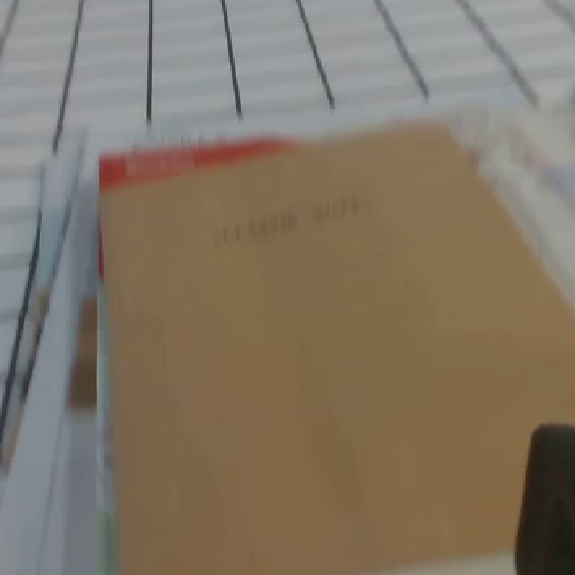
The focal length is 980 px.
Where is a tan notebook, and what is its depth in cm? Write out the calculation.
Pixel: (347, 344)
Opposite edges: (112, 404), (567, 306)
Size in pixels = √((567 - 112)² + (404 - 306)²) = 465 px
Physical size ≈ 13.9 cm
Depth = focal length · physical size / size in pixels = 980 · 13.9 / 465 = 29.3 cm
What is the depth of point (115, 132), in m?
0.50
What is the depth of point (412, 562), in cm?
23.3
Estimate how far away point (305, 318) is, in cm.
30.9
